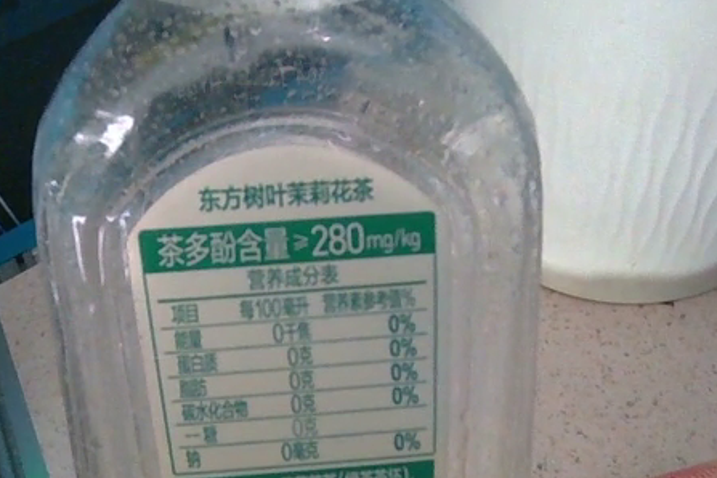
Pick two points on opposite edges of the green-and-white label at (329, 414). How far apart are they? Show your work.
True size ≈ 2.9 cm
Opposite edges: (156, 418), (435, 412)
Apparent size = sqrt((435 - 156)^2 + (418 - 412)^2) = 279 px
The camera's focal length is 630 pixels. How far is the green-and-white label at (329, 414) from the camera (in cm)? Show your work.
Distance from the camera = focal length * true size / apparent size = 630 * 2.9 / 279 = 6.5 cm
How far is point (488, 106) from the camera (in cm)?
6.4
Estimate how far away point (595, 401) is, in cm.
40.6
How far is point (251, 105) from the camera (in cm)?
6.1
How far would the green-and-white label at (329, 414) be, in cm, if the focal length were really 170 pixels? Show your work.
Distance from the camera = focal length * true size / apparent size = 170 * 2.9 / 279 = 1.8 cm
